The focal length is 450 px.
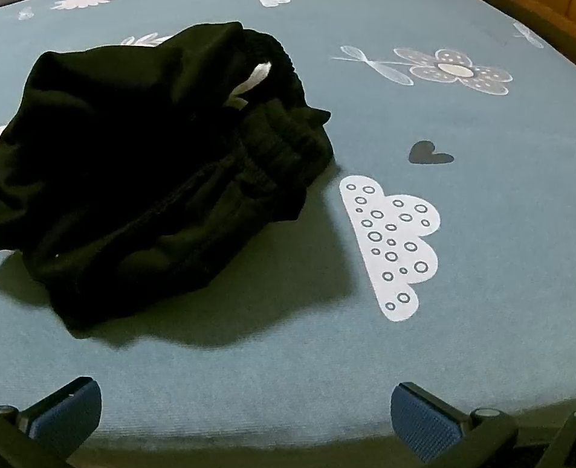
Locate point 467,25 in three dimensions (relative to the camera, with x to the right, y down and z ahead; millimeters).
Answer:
(343, -399, 739)

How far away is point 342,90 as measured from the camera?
0.47 metres

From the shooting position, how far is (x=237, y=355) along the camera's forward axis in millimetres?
239

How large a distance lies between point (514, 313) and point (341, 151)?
0.20 m

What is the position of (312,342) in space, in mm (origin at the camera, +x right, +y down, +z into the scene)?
(14, 61, 247)

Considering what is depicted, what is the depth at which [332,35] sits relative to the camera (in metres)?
0.61

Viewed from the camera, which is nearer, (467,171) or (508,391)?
(508,391)

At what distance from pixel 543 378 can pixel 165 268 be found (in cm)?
23.0

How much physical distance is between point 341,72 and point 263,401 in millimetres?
404

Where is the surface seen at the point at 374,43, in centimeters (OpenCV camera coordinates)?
(12.6, -27.2, 59.4)

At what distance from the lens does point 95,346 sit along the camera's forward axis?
23.5 centimetres

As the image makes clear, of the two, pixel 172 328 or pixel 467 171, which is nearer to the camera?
pixel 172 328

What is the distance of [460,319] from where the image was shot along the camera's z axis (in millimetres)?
262

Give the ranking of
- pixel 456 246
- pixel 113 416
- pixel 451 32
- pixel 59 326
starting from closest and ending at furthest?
pixel 113 416 < pixel 59 326 < pixel 456 246 < pixel 451 32

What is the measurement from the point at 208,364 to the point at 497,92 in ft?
1.60

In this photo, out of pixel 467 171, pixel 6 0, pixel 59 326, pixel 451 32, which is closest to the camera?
pixel 59 326

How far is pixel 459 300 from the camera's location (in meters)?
0.27

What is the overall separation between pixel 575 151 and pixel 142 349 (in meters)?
0.47

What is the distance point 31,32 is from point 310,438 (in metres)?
0.81

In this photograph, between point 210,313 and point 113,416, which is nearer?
point 113,416

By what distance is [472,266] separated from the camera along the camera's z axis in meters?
0.29

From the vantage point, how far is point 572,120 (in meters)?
0.48

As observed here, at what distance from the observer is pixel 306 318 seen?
258 millimetres
